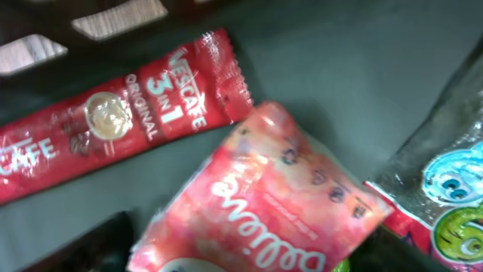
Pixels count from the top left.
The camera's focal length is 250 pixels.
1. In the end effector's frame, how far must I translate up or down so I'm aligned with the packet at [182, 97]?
The gripper should go 4.5 cm up.
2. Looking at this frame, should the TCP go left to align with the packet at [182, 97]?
Yes
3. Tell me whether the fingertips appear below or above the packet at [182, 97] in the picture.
The fingertips appear below the packet at [182, 97] in the picture.
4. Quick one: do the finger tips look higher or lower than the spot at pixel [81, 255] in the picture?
In the picture, the finger tips appear higher than the spot at pixel [81, 255].
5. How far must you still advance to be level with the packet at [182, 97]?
I'd say 1.8 cm.
